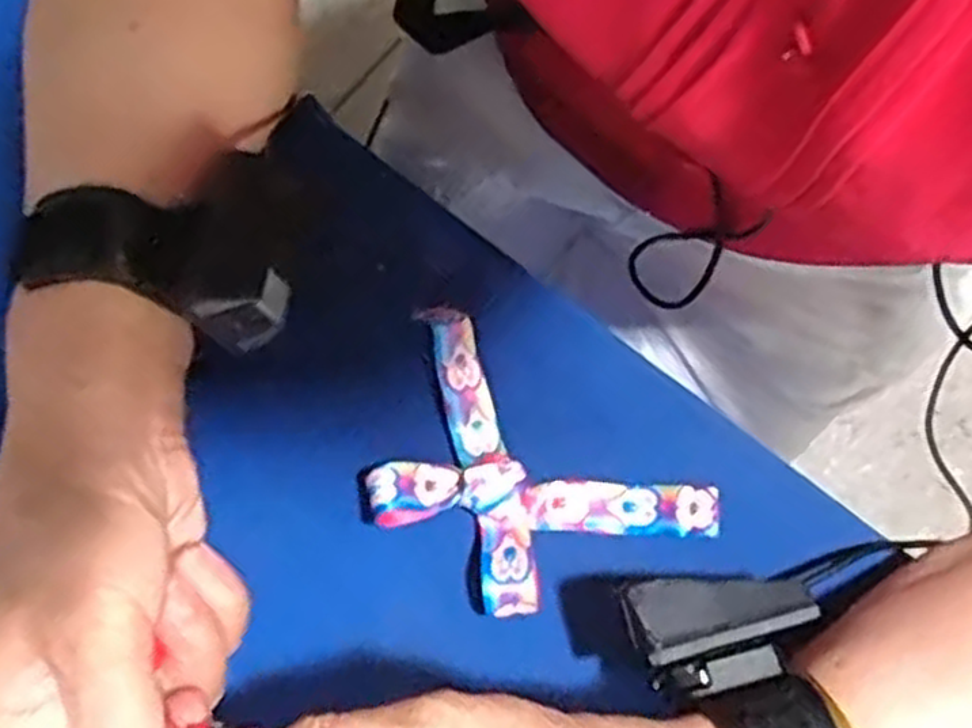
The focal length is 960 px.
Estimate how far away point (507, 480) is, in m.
0.361
